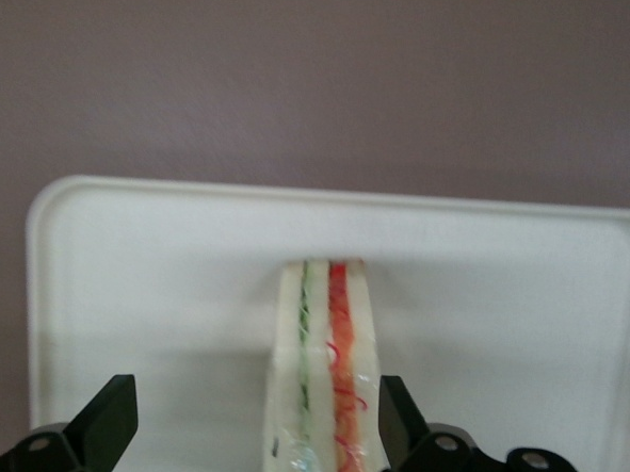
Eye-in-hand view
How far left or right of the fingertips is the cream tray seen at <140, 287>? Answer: left by 79 mm
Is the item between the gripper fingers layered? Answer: Yes, it is.
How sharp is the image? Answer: The image is somewhat soft and blurry.
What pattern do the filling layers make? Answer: Green and red stripes
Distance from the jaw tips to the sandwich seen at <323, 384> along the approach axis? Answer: 8 mm
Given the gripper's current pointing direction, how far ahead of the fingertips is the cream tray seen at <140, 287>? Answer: 91 mm
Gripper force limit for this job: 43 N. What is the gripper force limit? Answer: 43 N
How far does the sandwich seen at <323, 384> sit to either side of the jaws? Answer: right by 25 mm
